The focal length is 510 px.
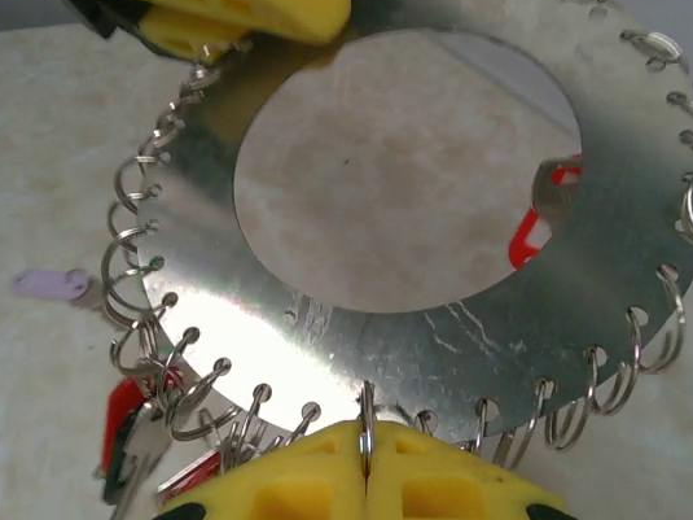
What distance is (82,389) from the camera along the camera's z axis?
30.4cm

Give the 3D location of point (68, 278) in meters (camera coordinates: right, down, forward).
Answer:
(-0.189, 0.012, 0.352)

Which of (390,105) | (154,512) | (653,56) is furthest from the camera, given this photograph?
(390,105)

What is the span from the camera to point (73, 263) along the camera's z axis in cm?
36.5

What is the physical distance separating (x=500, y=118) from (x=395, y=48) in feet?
0.597

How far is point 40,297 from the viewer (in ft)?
1.123

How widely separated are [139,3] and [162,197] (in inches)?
2.58

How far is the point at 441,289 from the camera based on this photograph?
39.3cm

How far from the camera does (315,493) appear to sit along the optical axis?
0.233ft

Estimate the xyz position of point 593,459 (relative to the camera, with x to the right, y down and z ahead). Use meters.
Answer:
(0.157, 0.126, 0.315)

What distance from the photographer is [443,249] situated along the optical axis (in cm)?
42.5

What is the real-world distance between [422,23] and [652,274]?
91 millimetres

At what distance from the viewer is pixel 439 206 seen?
1.512 feet

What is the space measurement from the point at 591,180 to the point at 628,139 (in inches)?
0.57

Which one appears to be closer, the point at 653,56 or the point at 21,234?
the point at 653,56

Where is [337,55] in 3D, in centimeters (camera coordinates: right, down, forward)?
(-0.3, -6.0, 14.9)

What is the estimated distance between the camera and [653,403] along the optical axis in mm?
349

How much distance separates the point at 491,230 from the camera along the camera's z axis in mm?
450

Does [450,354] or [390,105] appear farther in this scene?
[390,105]

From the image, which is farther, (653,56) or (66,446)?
(66,446)

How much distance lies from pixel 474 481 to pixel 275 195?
0.391m

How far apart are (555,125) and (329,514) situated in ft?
2.010

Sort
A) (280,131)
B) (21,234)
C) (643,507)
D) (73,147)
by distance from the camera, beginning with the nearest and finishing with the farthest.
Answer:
(643,507) → (21,234) → (73,147) → (280,131)
